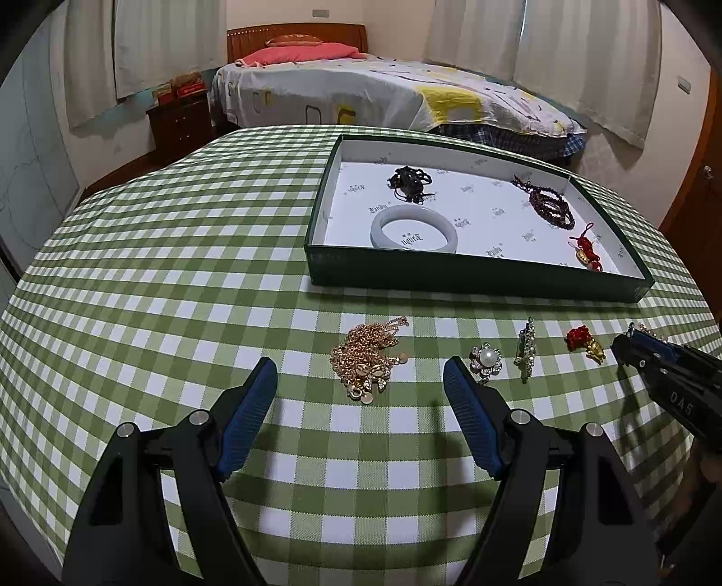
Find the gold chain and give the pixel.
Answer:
(368, 356)

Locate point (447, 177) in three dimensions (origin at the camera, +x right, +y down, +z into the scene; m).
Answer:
(0.103, -0.134, 0.298)

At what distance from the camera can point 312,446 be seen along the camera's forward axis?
11.7 cm

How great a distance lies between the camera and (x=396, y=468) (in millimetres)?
111

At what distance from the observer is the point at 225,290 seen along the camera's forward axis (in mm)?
177

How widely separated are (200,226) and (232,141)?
0.313m

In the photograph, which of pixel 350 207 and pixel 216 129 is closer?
pixel 350 207

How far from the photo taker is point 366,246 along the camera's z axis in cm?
21.0

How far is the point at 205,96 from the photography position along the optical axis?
135.5cm

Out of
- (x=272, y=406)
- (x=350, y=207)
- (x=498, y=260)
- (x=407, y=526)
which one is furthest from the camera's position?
(x=350, y=207)

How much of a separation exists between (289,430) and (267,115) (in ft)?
4.165

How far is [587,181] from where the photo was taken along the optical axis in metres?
0.442

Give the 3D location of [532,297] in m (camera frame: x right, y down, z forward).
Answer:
(0.132, 0.005, 0.184)

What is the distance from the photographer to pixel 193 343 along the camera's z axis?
0.148m

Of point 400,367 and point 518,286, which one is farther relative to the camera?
point 518,286

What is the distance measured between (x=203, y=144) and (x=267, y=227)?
2.020 m

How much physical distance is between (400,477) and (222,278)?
6.71 inches

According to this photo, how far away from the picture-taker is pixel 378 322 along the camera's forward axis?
167 mm
